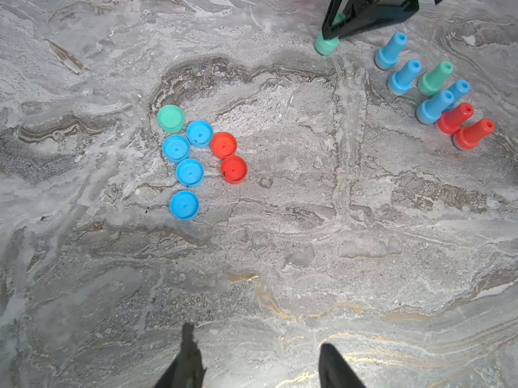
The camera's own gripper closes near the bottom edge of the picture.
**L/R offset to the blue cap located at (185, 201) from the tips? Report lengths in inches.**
2.8 left

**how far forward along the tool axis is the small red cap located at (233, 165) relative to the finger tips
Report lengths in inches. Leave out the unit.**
7.4

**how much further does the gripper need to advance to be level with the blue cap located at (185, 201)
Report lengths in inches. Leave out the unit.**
6.2

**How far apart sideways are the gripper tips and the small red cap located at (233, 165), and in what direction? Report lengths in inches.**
1.0 left

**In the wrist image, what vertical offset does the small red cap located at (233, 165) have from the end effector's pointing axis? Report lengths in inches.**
0.5 up

